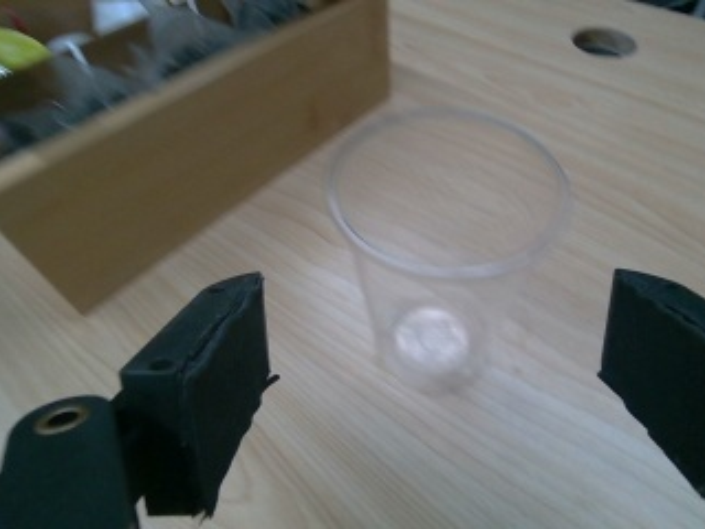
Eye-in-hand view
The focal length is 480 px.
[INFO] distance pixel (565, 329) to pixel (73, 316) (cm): 22.6
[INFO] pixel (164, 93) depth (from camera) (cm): 21.4
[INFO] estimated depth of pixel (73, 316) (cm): 23.4
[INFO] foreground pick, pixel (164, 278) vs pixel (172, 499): pixel (172, 499)
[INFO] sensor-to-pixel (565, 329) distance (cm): 20.7
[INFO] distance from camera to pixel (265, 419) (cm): 19.5
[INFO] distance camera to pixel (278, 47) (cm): 24.0
